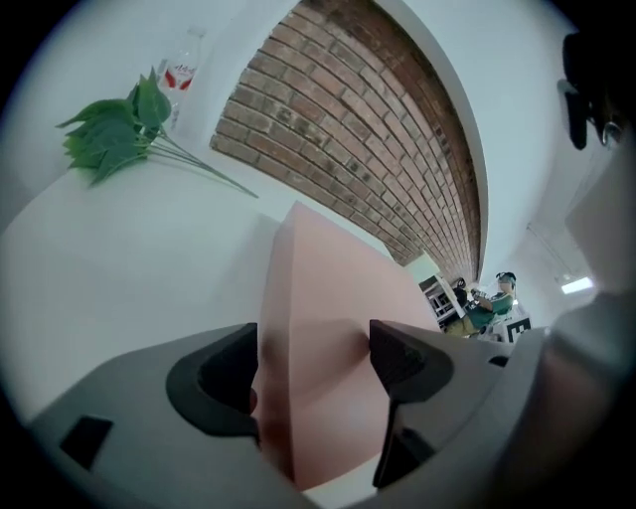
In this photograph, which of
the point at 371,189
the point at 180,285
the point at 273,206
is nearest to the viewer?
the point at 180,285

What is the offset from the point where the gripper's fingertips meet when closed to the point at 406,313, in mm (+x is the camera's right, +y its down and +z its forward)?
(84, 9, 24)

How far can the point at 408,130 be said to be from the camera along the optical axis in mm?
469

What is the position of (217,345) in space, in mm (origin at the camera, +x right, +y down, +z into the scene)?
(-39, 36, 47)

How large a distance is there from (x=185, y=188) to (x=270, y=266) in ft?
0.543

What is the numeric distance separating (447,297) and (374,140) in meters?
1.857

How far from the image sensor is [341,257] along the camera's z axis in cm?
12.7

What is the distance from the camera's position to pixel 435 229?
37.97 inches

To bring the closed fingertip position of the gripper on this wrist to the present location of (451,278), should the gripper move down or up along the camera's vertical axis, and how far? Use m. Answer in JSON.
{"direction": "down", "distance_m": 0.393}

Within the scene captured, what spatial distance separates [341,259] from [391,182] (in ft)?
2.306

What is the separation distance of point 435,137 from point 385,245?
69.1cm

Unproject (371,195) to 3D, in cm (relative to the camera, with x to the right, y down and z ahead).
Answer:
(26.2, -27.5, 67.6)

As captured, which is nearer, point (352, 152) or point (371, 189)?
point (352, 152)

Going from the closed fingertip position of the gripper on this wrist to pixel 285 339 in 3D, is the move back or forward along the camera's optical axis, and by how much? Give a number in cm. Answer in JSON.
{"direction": "back", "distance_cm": 4.2}

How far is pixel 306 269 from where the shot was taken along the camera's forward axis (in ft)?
0.333

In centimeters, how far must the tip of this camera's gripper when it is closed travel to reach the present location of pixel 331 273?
3.8

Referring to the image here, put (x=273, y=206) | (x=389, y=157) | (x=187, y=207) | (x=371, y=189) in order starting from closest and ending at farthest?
1. (x=187, y=207)
2. (x=273, y=206)
3. (x=389, y=157)
4. (x=371, y=189)

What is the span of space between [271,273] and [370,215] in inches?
28.89

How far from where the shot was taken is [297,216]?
0.431ft

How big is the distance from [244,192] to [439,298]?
6.943 feet

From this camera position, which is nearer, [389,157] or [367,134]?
[367,134]

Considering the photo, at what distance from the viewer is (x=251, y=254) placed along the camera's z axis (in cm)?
16.8

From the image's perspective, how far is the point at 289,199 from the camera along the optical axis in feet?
1.069

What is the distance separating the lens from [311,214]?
0.146 metres

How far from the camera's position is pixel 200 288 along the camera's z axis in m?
0.108

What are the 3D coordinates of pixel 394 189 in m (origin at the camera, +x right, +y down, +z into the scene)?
(0.385, -0.315, 0.670)

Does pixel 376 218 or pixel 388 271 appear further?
pixel 376 218
